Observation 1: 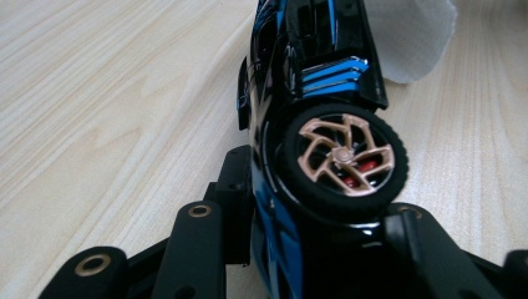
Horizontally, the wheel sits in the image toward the right.
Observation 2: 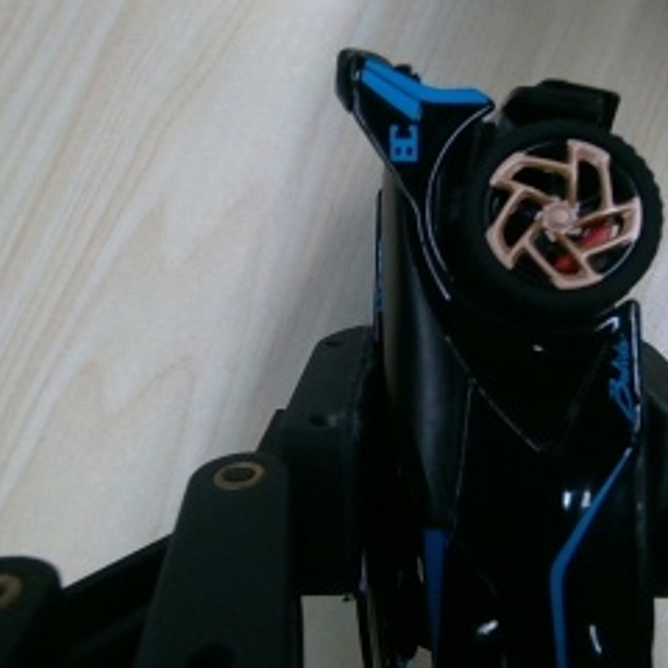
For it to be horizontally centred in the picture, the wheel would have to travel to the left.
